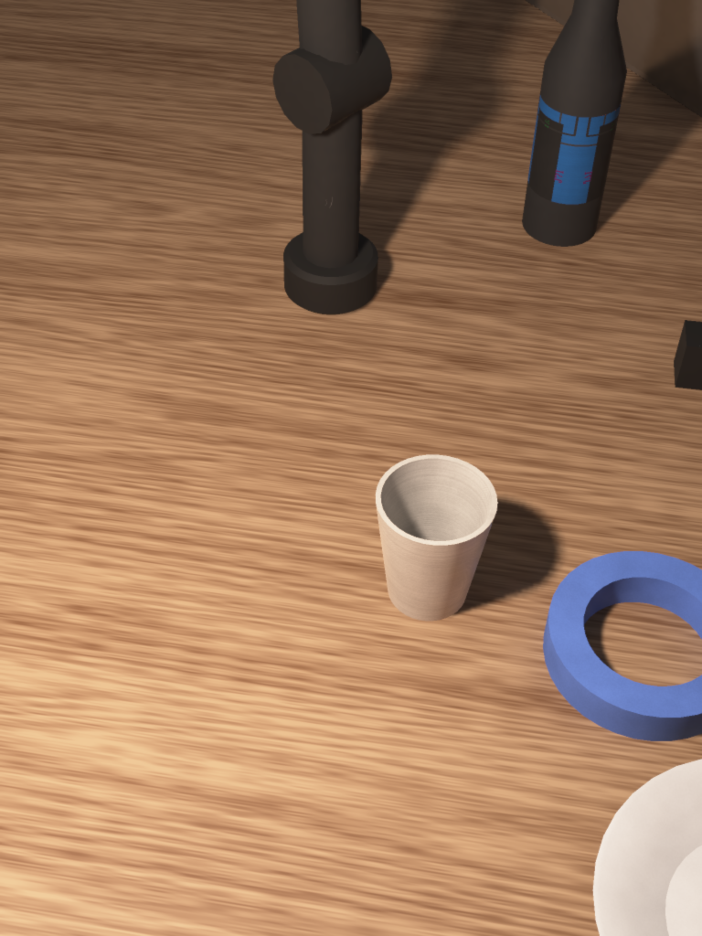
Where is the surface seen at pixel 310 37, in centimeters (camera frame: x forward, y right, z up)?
(79.8, -2.6, 27.1)

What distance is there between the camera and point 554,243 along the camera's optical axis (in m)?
1.00

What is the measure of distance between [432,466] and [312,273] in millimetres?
244

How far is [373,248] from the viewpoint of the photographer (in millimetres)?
941

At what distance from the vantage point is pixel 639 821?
2.119 feet

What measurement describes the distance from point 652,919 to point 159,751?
0.27 metres

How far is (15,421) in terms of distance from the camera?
0.86 m

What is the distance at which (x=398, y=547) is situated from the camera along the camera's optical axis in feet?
2.29

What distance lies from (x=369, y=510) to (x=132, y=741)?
0.703 ft

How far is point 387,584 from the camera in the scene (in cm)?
75.6

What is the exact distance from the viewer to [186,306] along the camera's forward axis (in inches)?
37.13

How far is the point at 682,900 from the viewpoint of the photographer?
62.9 cm

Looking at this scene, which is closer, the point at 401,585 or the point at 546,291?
the point at 401,585

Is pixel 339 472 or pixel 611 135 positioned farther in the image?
pixel 611 135

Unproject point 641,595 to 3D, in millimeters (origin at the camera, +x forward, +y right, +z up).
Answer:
(756, 173, -76)

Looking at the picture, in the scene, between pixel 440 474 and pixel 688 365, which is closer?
pixel 440 474

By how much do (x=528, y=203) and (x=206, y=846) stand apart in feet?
1.89
